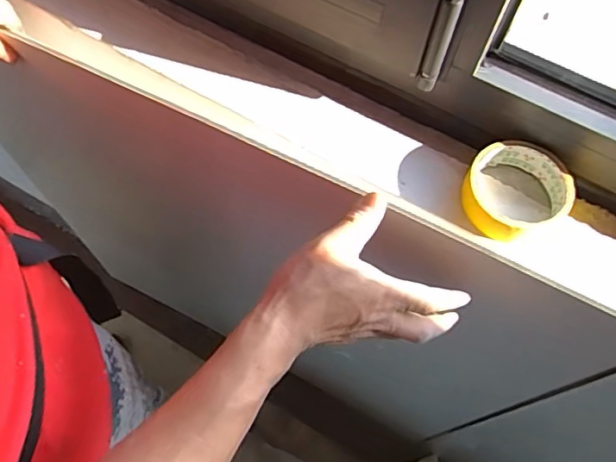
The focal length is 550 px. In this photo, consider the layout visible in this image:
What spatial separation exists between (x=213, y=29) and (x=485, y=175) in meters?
0.312

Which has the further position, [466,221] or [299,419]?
[299,419]

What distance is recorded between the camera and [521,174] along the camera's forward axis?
0.509m

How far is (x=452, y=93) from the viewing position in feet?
1.620

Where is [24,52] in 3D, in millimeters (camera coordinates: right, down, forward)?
(-285, -180, 551)

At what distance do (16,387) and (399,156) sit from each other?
1.188 feet

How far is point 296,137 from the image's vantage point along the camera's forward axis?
1.708ft

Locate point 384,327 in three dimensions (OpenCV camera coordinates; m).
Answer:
(0.063, 0.079, 0.449)

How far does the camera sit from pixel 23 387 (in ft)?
1.249

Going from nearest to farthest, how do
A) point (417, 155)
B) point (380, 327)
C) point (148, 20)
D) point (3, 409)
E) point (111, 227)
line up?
point (3, 409), point (380, 327), point (417, 155), point (148, 20), point (111, 227)

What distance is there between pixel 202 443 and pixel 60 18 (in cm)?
45.1

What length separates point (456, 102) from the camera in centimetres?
49.9

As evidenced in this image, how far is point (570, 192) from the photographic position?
467mm

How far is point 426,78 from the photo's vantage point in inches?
18.48

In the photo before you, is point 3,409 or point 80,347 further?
point 80,347

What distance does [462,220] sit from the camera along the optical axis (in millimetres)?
482

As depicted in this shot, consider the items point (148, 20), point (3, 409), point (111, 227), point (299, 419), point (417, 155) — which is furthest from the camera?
point (299, 419)

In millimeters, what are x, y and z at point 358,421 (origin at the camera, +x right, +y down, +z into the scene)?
(121, 459, 1316)

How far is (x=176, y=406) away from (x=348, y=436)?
101.8 cm

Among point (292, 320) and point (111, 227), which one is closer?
point (292, 320)

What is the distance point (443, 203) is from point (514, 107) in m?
0.102

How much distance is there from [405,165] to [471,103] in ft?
0.261

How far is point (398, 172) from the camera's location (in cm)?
50.4
